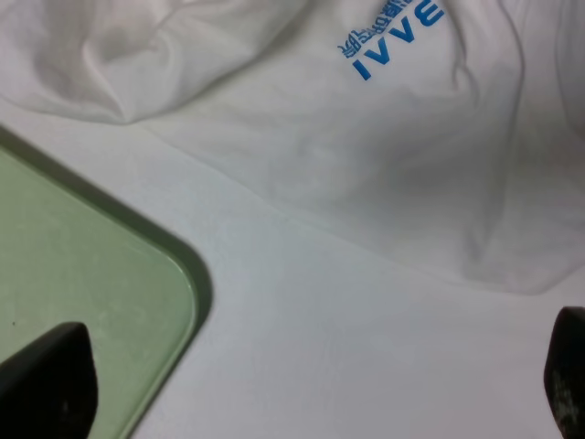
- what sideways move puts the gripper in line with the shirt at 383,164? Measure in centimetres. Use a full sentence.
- With respect to the gripper tips, the lateral displacement of the shirt at 383,164 is 4.3 cm to the right.
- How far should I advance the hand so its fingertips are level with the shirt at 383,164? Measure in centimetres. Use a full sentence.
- Along the gripper's pointing direction, the shirt at 383,164 lies ahead of the fingertips by 17.7 cm.
